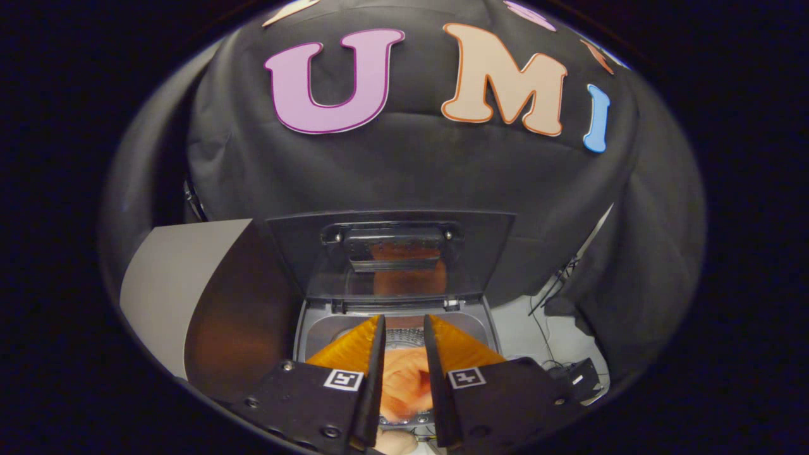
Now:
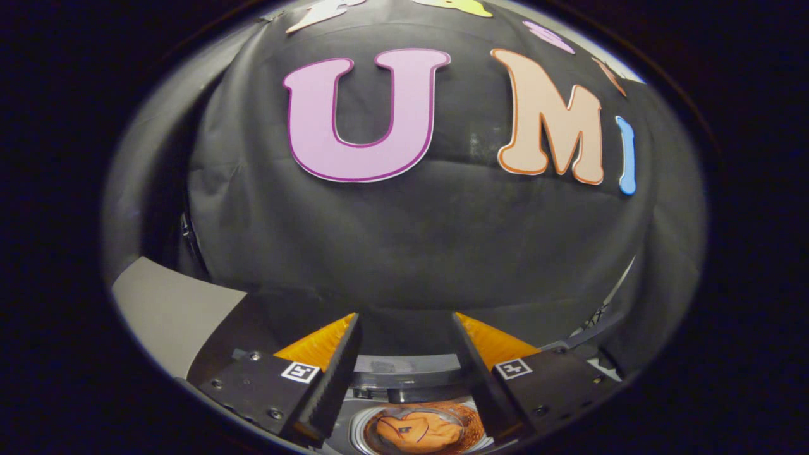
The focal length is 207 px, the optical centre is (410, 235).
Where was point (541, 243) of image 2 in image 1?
[492, 181]
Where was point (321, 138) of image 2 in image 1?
[300, 103]
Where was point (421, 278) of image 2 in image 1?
[386, 207]
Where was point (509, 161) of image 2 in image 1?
[452, 112]
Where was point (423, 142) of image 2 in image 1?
[380, 99]
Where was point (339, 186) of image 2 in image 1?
[317, 138]
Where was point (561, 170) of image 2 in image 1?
[509, 120]
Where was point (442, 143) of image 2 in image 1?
[396, 99]
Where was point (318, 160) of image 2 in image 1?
[298, 119]
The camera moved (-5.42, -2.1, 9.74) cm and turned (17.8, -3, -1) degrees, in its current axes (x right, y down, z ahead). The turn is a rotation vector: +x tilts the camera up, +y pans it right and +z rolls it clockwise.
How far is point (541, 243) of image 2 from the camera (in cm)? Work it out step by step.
Same point in image 1: (492, 181)
Lens distortion: too large to triangulate
Depth: about 38.1 cm
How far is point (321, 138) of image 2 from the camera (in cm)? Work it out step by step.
Same point in image 1: (300, 103)
Lens distortion: too large to triangulate
Depth: about 29.4 cm
